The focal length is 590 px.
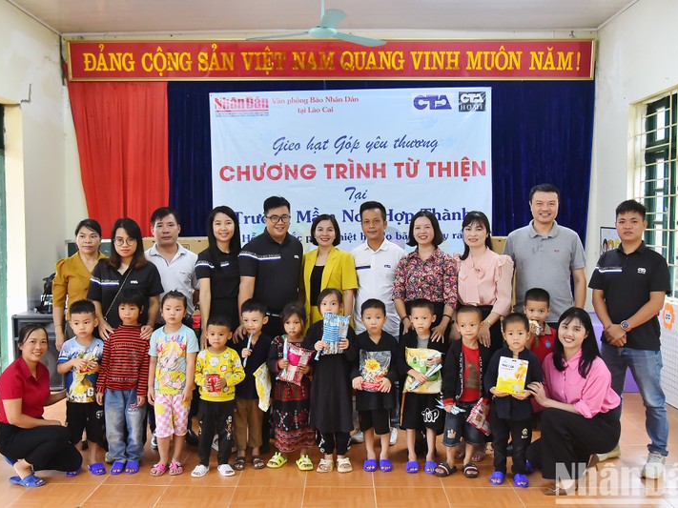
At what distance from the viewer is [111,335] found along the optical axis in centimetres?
326

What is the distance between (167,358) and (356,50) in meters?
3.70

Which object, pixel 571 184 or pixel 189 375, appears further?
pixel 571 184

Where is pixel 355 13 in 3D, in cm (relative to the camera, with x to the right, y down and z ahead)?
(15, -217, 532)

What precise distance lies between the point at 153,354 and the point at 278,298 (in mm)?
757

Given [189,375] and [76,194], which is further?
[76,194]

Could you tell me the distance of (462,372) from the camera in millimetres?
3132

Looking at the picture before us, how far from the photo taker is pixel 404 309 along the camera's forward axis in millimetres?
3400

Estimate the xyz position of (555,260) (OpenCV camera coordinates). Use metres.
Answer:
(1.23, 0.04, 3.38)

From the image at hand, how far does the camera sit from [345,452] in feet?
10.7

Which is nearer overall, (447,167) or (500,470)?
(500,470)

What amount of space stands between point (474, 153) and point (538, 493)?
11.5 ft

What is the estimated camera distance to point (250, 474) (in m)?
3.20

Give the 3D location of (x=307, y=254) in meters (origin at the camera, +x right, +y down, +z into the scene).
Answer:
(-0.19, 0.00, 3.63)

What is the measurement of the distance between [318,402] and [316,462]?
41cm

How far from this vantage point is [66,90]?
18.8 feet

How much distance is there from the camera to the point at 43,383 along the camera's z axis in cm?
321

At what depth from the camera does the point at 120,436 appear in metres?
3.26

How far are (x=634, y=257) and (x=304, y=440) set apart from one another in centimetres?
207

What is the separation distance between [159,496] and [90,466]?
549 millimetres

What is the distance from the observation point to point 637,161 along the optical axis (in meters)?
5.21
